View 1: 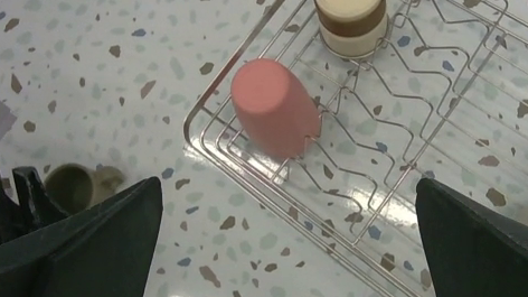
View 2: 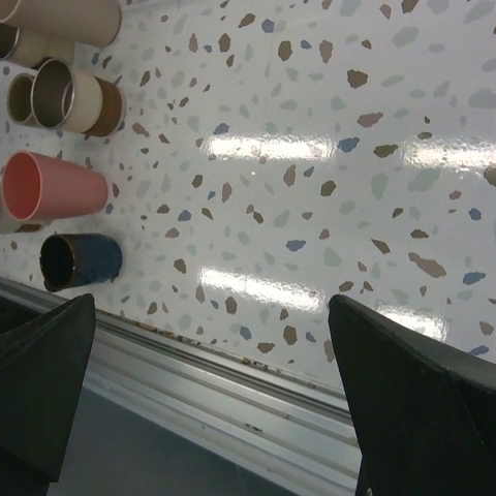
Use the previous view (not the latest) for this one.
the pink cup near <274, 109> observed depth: 37 cm.
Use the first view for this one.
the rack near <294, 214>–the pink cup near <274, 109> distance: 16 cm.
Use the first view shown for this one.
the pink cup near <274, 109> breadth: 7 cm.
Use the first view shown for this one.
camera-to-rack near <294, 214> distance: 48 cm.
